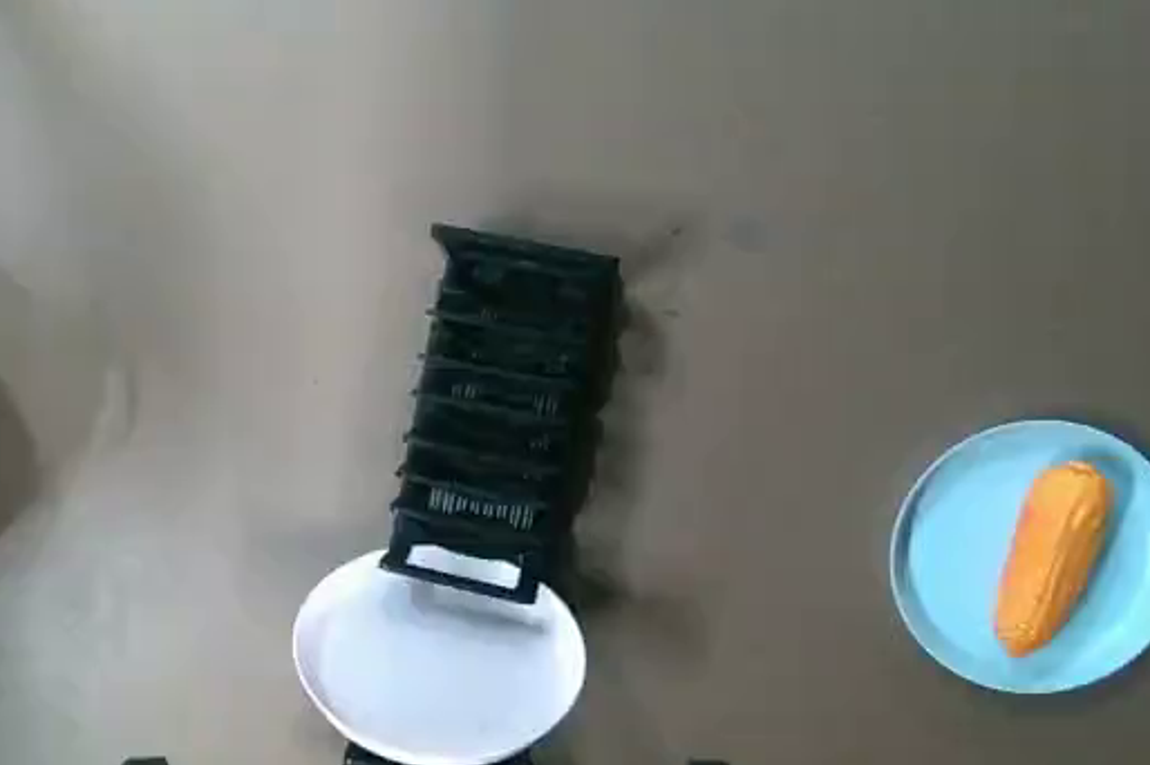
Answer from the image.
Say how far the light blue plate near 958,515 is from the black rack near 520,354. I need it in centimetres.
31.9

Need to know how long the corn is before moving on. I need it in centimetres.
13.3

